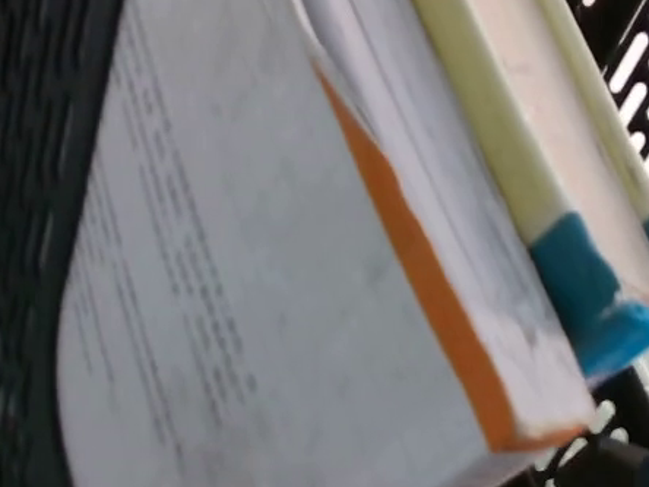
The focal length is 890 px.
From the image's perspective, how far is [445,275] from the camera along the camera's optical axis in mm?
111

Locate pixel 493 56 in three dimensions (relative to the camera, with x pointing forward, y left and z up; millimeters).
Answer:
(124, -23, 26)

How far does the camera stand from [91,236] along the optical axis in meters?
0.243

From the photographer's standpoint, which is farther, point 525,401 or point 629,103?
point 629,103

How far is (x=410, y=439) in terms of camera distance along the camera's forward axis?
4.69 inches

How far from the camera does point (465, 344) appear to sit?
10.8cm

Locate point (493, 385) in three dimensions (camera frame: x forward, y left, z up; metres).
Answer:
(0.104, -0.020, -0.017)

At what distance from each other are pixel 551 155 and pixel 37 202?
20.2 centimetres

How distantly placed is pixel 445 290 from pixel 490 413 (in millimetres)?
16

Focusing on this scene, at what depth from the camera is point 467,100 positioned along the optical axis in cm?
12.5

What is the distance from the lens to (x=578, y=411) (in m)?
0.105

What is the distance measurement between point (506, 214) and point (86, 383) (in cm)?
16.7

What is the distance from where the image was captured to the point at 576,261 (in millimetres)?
111

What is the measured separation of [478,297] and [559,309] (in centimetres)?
1.2

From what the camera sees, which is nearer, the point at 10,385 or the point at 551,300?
the point at 551,300

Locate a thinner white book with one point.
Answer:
(259, 313)

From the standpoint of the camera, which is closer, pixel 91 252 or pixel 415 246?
pixel 415 246

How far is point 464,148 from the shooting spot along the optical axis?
12.2 cm
